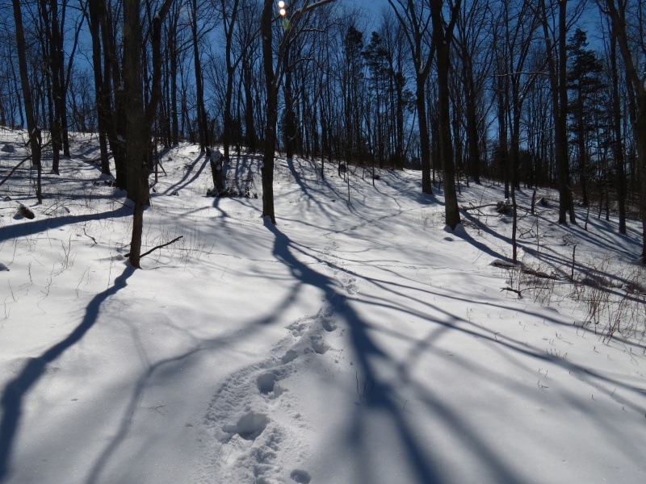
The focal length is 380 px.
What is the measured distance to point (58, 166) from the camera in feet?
55.2

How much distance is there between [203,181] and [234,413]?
18660 millimetres

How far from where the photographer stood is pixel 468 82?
70.1 ft

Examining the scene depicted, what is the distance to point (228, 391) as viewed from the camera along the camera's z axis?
2562 mm

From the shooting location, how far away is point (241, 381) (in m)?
2.69

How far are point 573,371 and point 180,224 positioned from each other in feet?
25.9

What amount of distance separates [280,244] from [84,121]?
435 centimetres

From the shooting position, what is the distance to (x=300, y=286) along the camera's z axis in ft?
16.8

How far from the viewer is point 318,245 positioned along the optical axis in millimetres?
9180

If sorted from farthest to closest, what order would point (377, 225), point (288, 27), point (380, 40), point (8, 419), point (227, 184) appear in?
point (380, 40) > point (227, 184) > point (377, 225) > point (288, 27) > point (8, 419)

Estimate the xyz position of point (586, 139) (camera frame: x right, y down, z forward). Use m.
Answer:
(18.76, -7.32, 26.69)

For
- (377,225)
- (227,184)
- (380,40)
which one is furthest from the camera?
(380,40)

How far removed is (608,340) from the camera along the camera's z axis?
3.87 m

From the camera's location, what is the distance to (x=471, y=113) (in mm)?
22250

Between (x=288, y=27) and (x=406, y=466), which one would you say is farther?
(x=288, y=27)

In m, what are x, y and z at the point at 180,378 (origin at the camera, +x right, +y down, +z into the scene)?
(-0.98, 0.94, 2.58)

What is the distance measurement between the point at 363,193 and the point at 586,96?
18.2 meters

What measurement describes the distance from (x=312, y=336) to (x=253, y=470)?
161 centimetres

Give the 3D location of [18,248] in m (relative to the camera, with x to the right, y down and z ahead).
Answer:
(-4.00, 0.09, 4.93)

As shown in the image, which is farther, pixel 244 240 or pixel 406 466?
pixel 244 240

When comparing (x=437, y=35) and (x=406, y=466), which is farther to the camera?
(x=437, y=35)

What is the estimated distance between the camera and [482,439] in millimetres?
2219

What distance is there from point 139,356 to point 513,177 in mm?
9090
